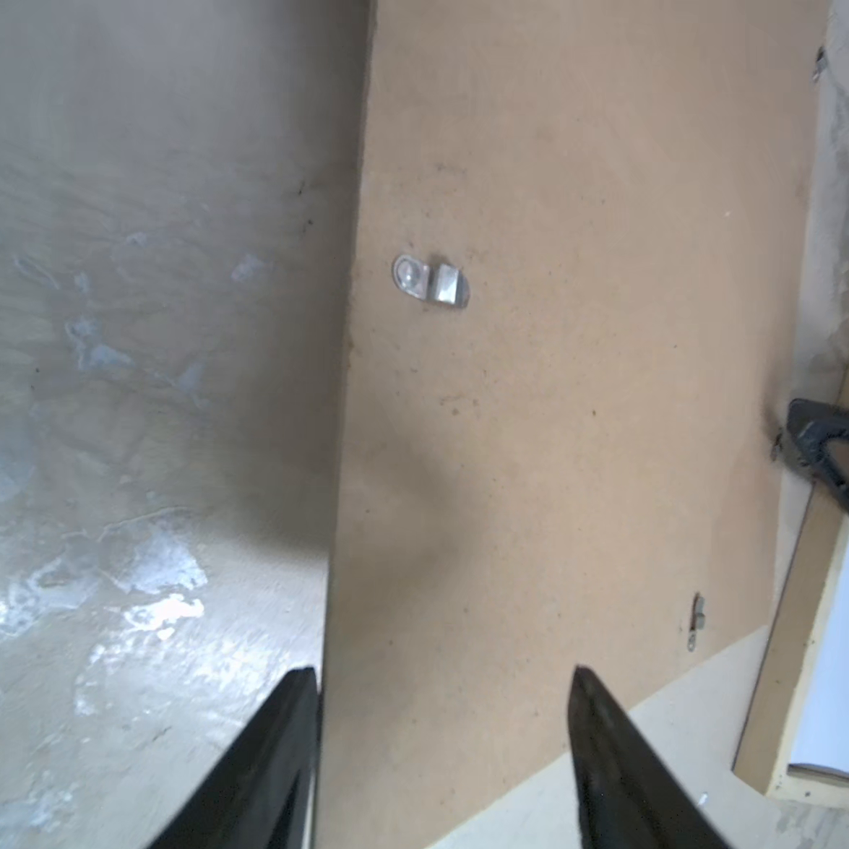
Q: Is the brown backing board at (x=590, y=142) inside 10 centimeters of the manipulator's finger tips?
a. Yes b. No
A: b
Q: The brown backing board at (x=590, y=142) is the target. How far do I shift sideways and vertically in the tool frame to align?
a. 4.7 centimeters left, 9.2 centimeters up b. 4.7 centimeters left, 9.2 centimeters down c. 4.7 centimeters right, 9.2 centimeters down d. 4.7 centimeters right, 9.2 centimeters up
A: d
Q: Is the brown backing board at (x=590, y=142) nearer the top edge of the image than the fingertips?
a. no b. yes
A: b
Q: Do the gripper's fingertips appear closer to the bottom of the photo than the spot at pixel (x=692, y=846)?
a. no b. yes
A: a
